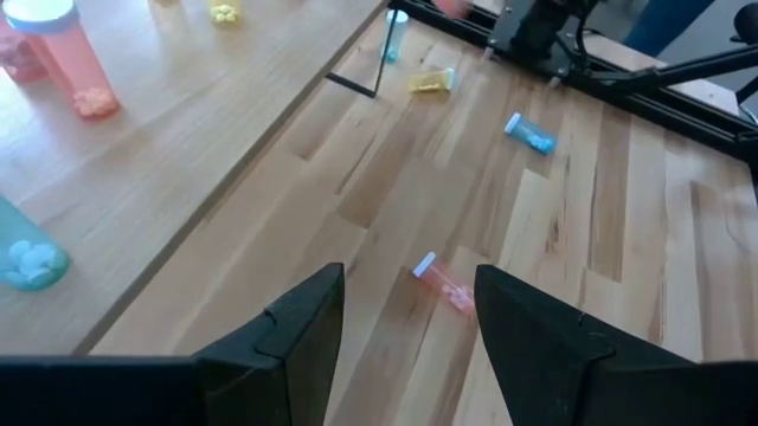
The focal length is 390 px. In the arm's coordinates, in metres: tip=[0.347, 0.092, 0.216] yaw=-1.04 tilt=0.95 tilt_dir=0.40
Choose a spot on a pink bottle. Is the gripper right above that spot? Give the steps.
Pink bottle: at (43, 18)
Where the gripper would land: (343, 400)
Offset right in the picture ≈ -0.158 m
Offset up in the picture ≈ 0.120 m
Picture right, in the arm's axes = (cos(yaw), sin(yaw)) = (cos(-1.04), sin(-1.04)) = (0.506, -0.862)
Picture up, in the arm's axes = (-sin(yaw), cos(yaw)) = (0.862, 0.506)
Move = offset right × picture right + offset up × picture up = -0.158 × (0.506, -0.862) + 0.120 × (0.862, 0.506) = (0.023, 0.197) m
Goal = tip + move = (0.347, 0.092) + (0.023, 0.197) = (0.370, 0.289) m
Length of the move = √(0.023² + 0.197²) = 0.198 m
Lined up (within 0.02 m)? 0.198 ≥ 0.02, so no
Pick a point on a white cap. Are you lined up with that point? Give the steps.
White cap: at (419, 270)
Where the gripper would land: (343, 400)
Offset right in the picture ≈ 0.061 m
Offset up in the picture ≈ 0.107 m
Picture right, in the arm's axes = (cos(yaw), sin(yaw)) = (cos(-1.04), sin(-1.04)) = (0.506, -0.862)
Picture up, in the arm's axes = (-sin(yaw), cos(yaw)) = (0.862, 0.506)
Move = offset right × picture right + offset up × picture up = 0.061 × (0.506, -0.862) + 0.107 × (0.862, 0.506) = (0.123, 0.002) m
Goal = tip + move = (0.347, 0.092) + (0.123, 0.002) = (0.470, 0.094) m
Length of the move = √(0.123² + 0.002²) = 0.123 m
Lined up (within 0.02 m)? 0.123 ≥ 0.02, so no
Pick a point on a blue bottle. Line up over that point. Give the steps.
Blue bottle: at (522, 129)
Where the gripper would land: (343, 400)
Offset right in the picture ≈ 0.206 m
Offset up in the picture ≈ 0.312 m
Picture right, in the arm's axes = (cos(yaw), sin(yaw)) = (cos(-1.04), sin(-1.04)) = (0.506, -0.862)
Picture up, in the arm's axes = (-sin(yaw), cos(yaw)) = (0.862, 0.506)
Move = offset right × picture right + offset up × picture up = 0.206 × (0.506, -0.862) + 0.312 × (0.862, 0.506) = (0.373, -0.020) m
Goal = tip + move = (0.347, 0.092) + (0.373, -0.020) = (0.720, 0.072) m
Length of the move = √(0.373² + (-0.020)²) = 0.374 m
Lined up already (within 0.02 m)? 0.374 ≥ 0.02, so no
